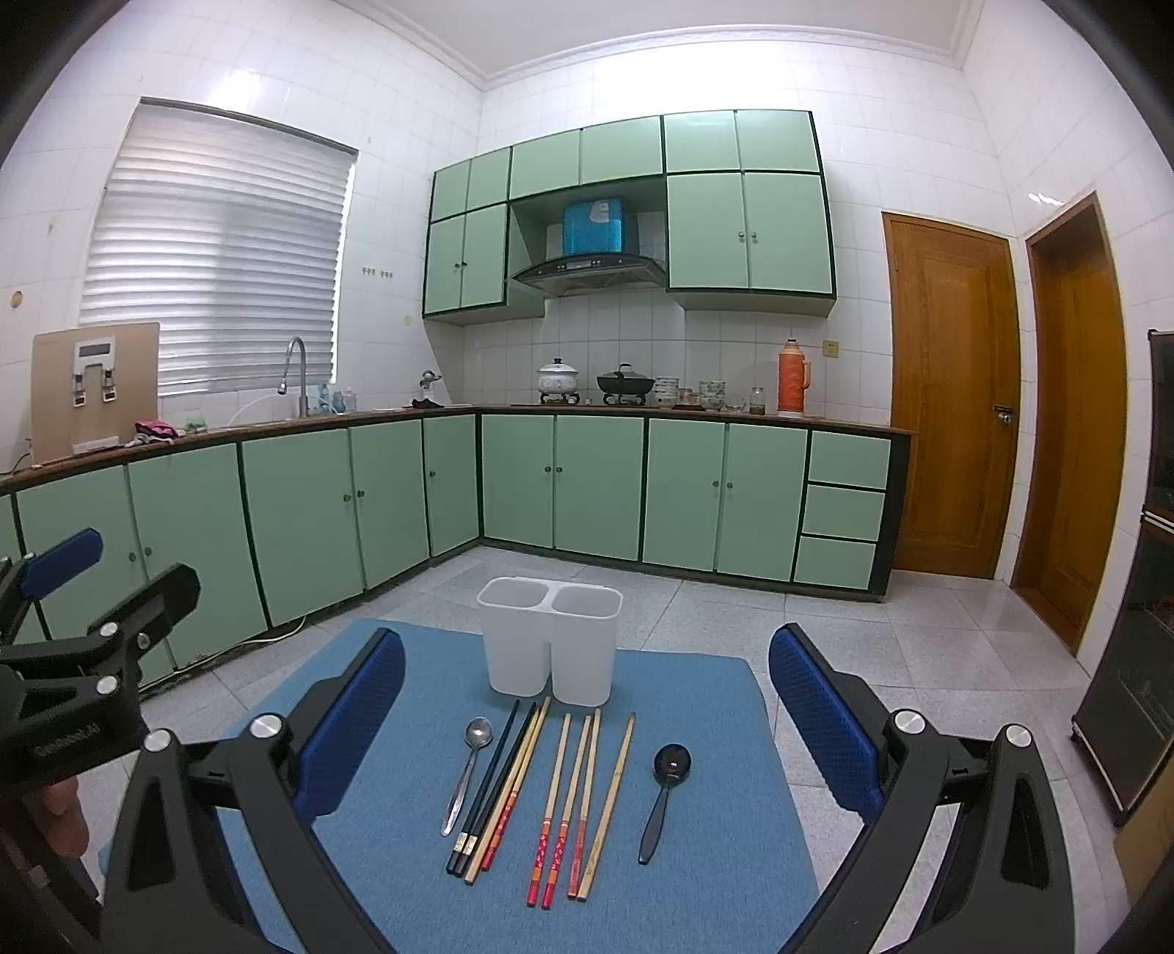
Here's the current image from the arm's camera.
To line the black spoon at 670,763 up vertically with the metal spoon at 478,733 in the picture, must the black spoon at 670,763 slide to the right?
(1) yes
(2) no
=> (2)
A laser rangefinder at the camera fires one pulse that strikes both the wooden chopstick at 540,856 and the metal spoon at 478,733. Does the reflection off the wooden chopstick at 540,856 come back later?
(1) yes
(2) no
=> (2)
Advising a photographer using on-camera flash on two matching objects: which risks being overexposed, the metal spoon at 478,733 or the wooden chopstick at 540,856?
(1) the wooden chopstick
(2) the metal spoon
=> (1)
